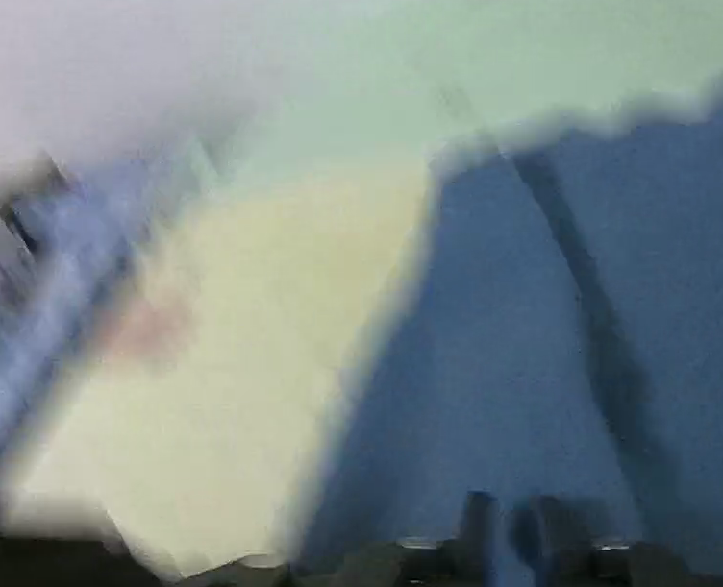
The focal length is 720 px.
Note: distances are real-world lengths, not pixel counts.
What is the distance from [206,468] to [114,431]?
0.312 ft

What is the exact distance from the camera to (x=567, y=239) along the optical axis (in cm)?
22.8

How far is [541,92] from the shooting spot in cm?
38.1

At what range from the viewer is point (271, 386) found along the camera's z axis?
1.047 ft

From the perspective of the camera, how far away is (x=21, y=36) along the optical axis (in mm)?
844

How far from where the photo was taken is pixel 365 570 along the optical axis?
0.088 metres

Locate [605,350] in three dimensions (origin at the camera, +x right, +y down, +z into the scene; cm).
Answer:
(6.7, 1.5, 18.8)

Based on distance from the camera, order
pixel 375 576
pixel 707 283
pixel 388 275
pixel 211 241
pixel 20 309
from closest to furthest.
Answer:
pixel 375 576 → pixel 707 283 → pixel 388 275 → pixel 211 241 → pixel 20 309

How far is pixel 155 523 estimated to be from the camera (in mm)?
299

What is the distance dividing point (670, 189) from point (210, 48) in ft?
2.010

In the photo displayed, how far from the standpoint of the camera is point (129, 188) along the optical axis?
28.33 inches

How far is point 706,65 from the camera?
319mm

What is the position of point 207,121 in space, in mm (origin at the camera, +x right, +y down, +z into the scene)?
(-187, -202, 820)

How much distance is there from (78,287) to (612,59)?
50.2 centimetres

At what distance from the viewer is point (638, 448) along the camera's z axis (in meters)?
0.160

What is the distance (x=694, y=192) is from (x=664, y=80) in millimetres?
128

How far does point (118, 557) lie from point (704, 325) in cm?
19.6

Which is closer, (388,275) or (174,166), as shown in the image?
(388,275)

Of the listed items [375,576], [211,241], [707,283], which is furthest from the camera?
[211,241]

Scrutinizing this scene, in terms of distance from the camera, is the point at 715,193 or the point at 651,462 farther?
the point at 715,193

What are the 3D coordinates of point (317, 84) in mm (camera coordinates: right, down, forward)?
(-41, -175, 587)

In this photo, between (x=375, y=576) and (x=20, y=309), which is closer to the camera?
(x=375, y=576)

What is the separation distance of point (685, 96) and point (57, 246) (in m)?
0.649
